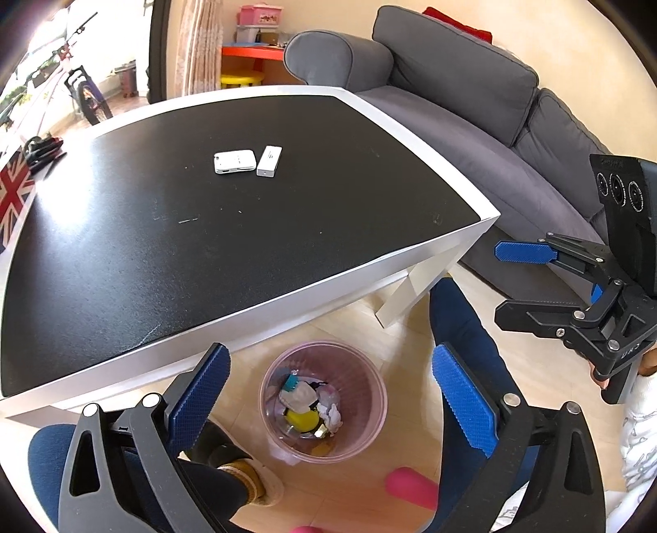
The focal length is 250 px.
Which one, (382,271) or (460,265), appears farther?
(460,265)

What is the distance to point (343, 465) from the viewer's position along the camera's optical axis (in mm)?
471

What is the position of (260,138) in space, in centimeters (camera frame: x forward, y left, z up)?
(30.0, 9.8, 19.4)

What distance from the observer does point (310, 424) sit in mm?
489

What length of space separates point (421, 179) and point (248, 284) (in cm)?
28.5

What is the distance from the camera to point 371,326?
69.4 centimetres

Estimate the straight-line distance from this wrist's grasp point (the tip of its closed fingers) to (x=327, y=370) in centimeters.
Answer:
44.7

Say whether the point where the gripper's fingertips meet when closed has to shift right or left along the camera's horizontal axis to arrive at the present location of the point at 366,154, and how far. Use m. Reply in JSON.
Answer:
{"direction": "right", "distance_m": 0.050}

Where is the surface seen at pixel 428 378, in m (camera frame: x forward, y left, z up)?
(0.640, -0.275, -0.284)

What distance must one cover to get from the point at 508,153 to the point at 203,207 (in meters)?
1.084

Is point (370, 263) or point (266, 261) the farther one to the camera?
point (370, 263)

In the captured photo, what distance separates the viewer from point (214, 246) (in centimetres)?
19.1

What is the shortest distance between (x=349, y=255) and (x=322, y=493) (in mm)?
552

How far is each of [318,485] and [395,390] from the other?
12.45 inches

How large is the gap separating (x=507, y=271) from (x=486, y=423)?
0.948 m

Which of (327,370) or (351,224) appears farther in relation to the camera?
(327,370)

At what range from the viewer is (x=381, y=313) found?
684 millimetres

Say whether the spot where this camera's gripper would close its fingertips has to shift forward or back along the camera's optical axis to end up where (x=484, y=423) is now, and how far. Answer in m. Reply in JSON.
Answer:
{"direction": "back", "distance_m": 0.068}

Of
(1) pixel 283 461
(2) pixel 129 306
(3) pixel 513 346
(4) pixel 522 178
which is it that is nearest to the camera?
(2) pixel 129 306

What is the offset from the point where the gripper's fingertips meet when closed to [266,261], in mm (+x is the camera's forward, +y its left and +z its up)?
(64, 52, 48)

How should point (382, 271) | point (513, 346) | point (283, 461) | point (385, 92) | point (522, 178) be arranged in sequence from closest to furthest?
point (382, 271), point (283, 461), point (522, 178), point (385, 92), point (513, 346)

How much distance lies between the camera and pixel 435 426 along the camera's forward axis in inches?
22.10

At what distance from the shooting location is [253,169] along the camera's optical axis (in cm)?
25.3

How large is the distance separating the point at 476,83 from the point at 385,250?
1078mm

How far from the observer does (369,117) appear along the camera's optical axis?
1.442 feet

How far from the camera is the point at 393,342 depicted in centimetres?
68.1

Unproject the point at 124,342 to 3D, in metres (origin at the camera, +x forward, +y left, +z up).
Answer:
(0.129, 0.146, -0.045)
